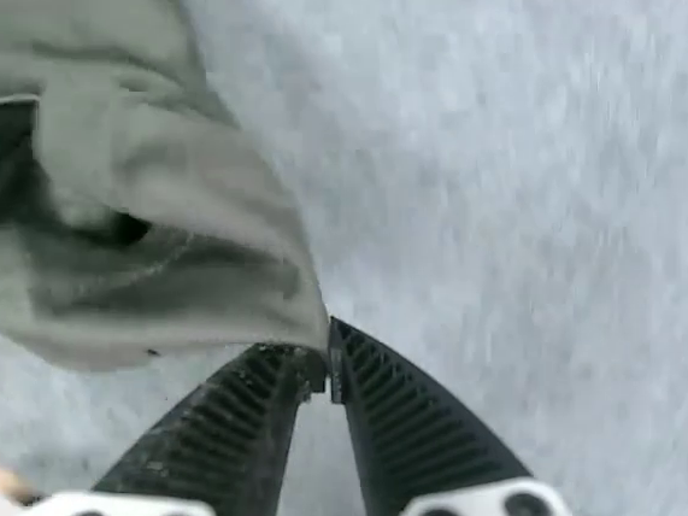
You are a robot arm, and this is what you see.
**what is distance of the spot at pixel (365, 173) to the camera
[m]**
Maybe 0.278m.

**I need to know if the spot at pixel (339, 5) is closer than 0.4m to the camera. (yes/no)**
Yes

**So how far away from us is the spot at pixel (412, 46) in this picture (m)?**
Approximately 0.271m.

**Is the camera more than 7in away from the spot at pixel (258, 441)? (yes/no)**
No

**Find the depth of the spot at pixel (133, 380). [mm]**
Estimated at 274mm.

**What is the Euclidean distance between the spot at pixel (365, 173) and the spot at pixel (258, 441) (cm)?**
They're about 19.9cm apart.

